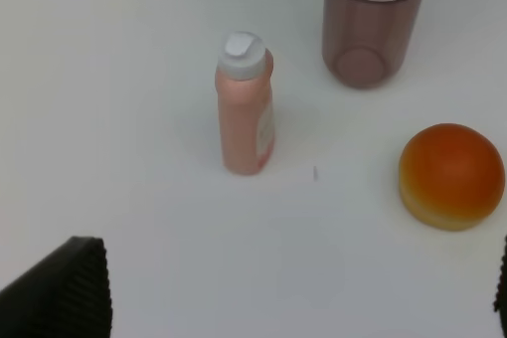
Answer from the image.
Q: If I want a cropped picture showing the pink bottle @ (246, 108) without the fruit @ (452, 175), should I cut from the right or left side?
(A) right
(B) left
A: (A)
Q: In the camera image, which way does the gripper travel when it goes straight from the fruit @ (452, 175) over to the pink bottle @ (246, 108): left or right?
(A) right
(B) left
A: (B)
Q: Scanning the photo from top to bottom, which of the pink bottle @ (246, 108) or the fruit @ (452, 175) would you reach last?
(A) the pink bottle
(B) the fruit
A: (B)
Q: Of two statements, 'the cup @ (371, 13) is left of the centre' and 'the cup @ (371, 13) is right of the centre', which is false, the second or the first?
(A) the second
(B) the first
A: (B)
